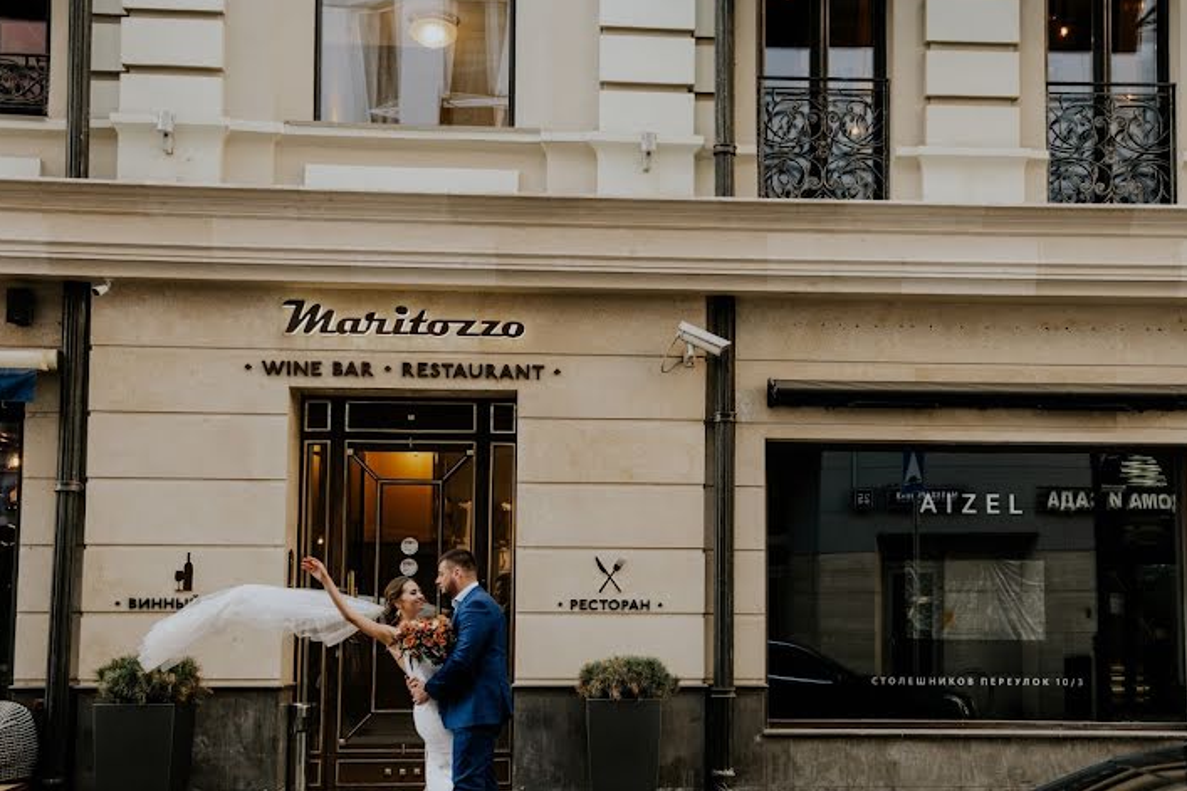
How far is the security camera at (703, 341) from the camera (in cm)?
993.8
